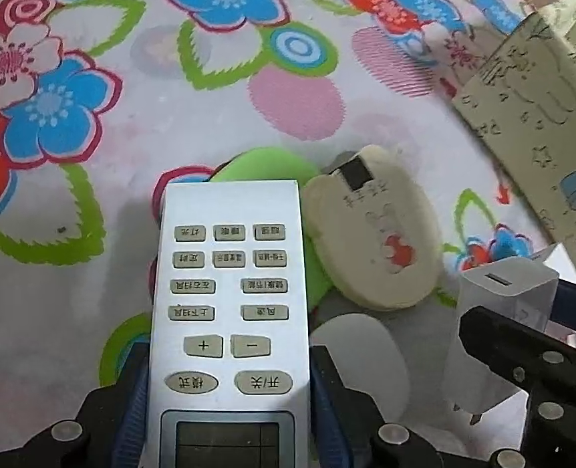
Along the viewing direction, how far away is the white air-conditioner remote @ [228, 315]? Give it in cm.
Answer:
11.0
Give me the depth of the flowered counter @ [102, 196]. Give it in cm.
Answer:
17.7
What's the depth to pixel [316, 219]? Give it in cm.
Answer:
17.8
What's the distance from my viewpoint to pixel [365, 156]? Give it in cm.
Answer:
20.3
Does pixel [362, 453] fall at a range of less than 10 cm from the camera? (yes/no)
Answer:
Yes.
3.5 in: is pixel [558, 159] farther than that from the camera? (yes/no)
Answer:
Yes.
